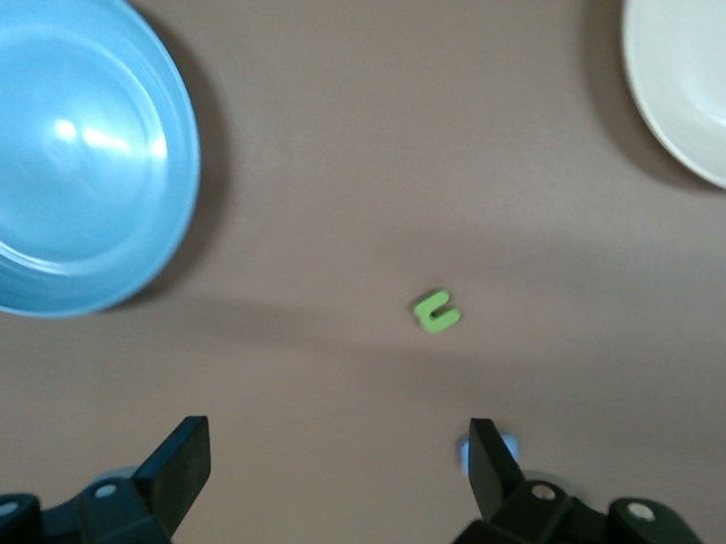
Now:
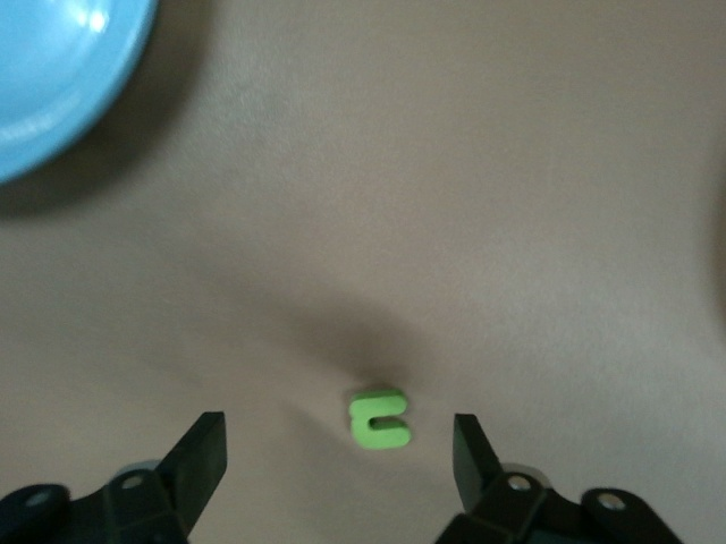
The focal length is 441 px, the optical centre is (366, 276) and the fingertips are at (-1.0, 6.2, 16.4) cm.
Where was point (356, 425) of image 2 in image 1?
[423, 321]
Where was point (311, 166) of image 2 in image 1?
[324, 176]
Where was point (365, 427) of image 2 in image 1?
[429, 320]
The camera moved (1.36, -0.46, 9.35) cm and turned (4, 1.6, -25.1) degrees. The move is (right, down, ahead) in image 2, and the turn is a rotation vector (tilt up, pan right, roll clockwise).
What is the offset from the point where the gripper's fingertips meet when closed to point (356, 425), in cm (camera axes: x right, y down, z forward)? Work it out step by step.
Same point in image 1: (423, 321)
Lens distortion: small
Corrected for the turn = (423, 321) rotated by (-4, -1.6, 25.1) degrees = (380, 369)
Disparity in y = 369 - 425 = -56 px
Pixels from centre = 369 - 276 = 93 px
Depth = (focal length * move down - pixels from centre * move ahead) / disparity = (441 * (-0.46) - 93 * 9.35) / (-56) = (-202.86 - 869.55) / (-56) = -1072.41 / (-56) = 19.2 cm
Right of the camera = (x - centre x) * depth / focal length = (356 - 366) * 19.2 / 441 = -0.4 cm
Down from the camera = (y - centre y) * depth / focal length = (425 - 276) * 19.2 / 441 = 6.5 cm
From the fingertips = (right, down, depth) - fingertips = (-0.4, 6.5, 19.2) - (-1.0, 6.2, 16.4) = (0.6, 0.3, 2.8) cm
Between the fingers? no
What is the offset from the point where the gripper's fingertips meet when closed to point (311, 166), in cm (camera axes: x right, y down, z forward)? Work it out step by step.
Same point in image 1: (324, 176)
Lens distortion: small
Corrected for the turn = (324, 176) rotated by (-4, -1.6, 25.1) degrees = (352, 196)
Disparity in x = 352 - 311 = 41 px
Pixels from centre = 352 - 366 = -14 px
Depth = (focal length * move right - pixels from centre * move ahead) / disparity = (441 * 1.36 - (-14) * 9.35) / 41 = (599.76 - (-130.9)) / 41 = 730.66 / 41 = 17.8 cm
Right of the camera = (x - centre x) * depth / focal length = (311 - 366) * 17.8 / 441 = -2.2 cm
Down from the camera = (y - centre y) * depth / focal length = (166 - 276) * 17.8 / 441 = -4.4 cm
From the fingertips = (right, down, depth) - fingertips = (-2.2, -4.4, 17.8) - (-1.0, 6.2, 16.4) = (-1.2, -10.6, 1.4) cm
Between the fingers? no
